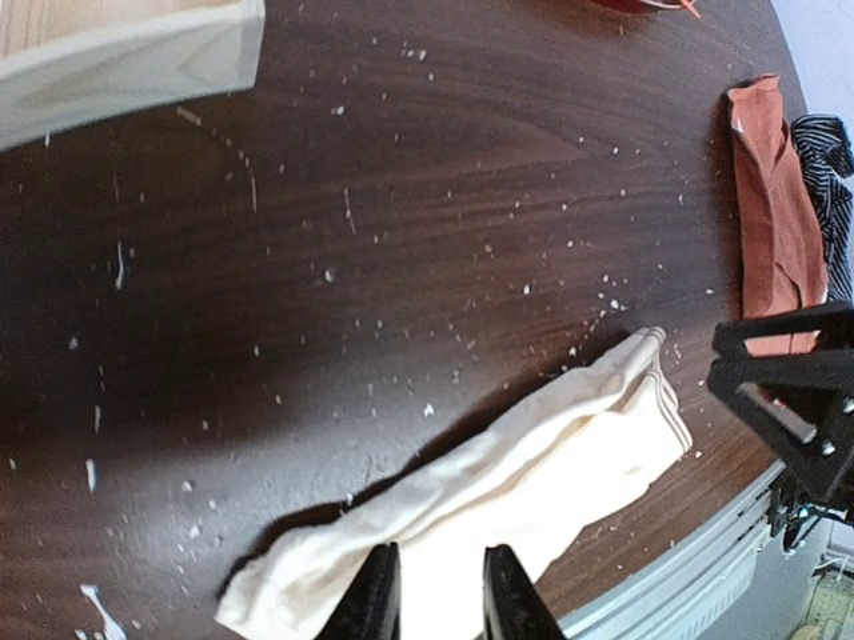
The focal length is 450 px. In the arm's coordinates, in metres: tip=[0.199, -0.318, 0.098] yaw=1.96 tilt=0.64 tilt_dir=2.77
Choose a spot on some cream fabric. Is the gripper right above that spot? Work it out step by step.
Cream fabric: pixel (579, 450)
Spot straight below the gripper: (345, 465)
Error right in the picture ~ 0.100 m
Error up in the picture ~ 0.000 m
Picture right, in the arm's axes = (cos(yaw), sin(yaw)) = (cos(1.96), sin(1.96)) = (-0.379, 0.925)
Picture up, in the arm's axes = (-sin(yaw), cos(yaw)) = (-0.925, -0.379)
Move = error right * picture right + error up * picture up = 0.100 * (-0.379, 0.925) + 0.000 * (-0.925, -0.379) = (-0.038, 0.093) m
Target = tip + move = (0.199, -0.318) + (-0.038, 0.093) = (0.161, -0.225) m
Length of the move = sqrt((-0.038)**2 + 0.093**2) = 0.100 m
Lined up (within 0.02 m)? 0.100 >= 0.02, so no
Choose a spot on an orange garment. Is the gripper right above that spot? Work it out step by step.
Orange garment: pixel (790, 276)
Spot straight below the gripper: (345, 465)
Error right in the picture ~ 0.404 m
Error up in the picture ~ 0.107 m
Picture right, in the arm's axes = (cos(yaw), sin(yaw)) = (cos(1.96), sin(1.96)) = (-0.379, 0.925)
Picture up, in the arm's axes = (-sin(yaw), cos(yaw)) = (-0.925, -0.379)
Move = error right * picture right + error up * picture up = 0.404 * (-0.379, 0.925) + 0.107 * (-0.925, -0.379) = (-0.252, 0.333) m
Target = tip + move = (0.199, -0.318) + (-0.252, 0.333) = (-0.053, 0.015) m
Length of the move = sqrt((-0.252)**2 + 0.333**2) = 0.418 m
Lined up (within 0.02 m)? 0.418 >= 0.02, so no
